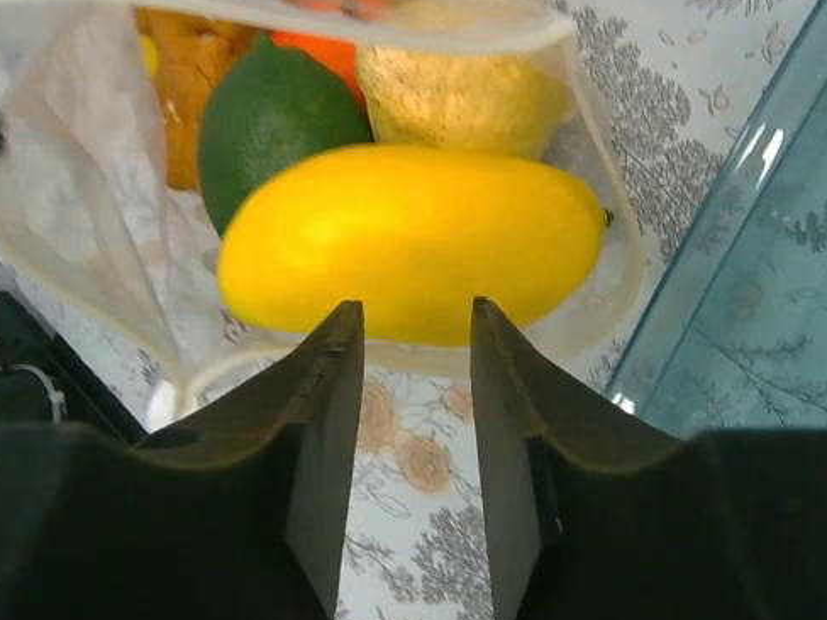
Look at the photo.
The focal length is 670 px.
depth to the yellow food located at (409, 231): 17.8cm
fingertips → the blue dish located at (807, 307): 18.3cm
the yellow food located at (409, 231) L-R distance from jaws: Left: 0.2cm
